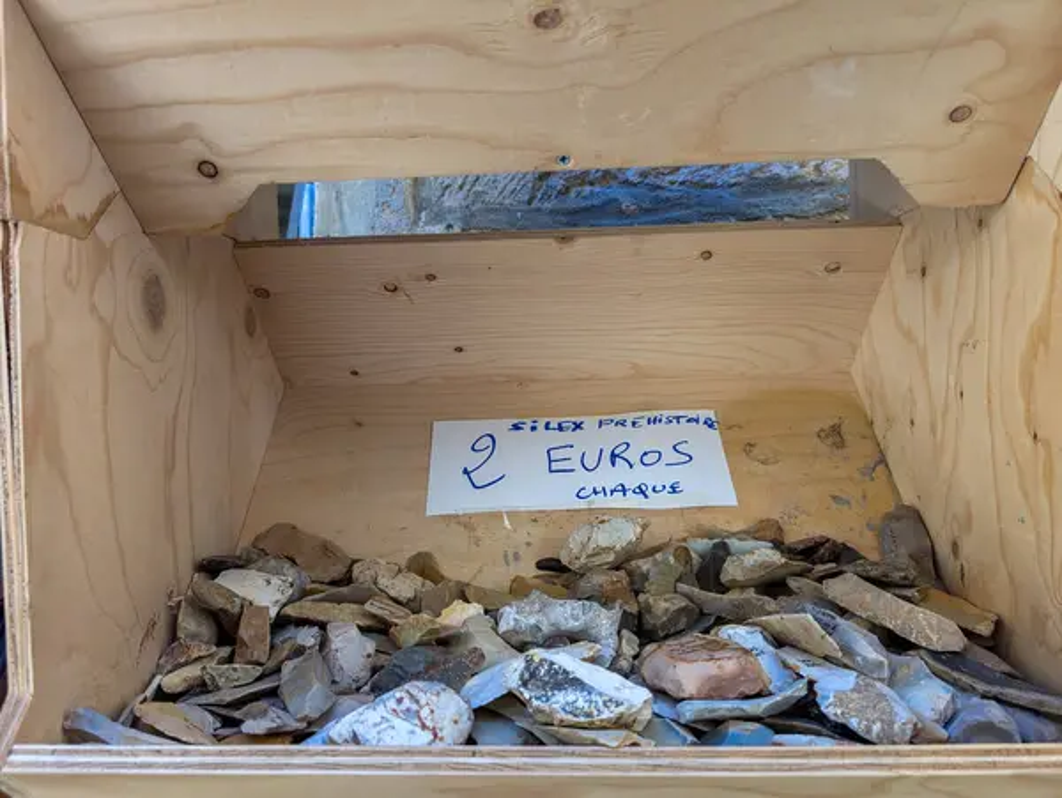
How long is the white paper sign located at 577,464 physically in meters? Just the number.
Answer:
0.197
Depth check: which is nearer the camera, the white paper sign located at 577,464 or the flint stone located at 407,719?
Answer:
flint stone
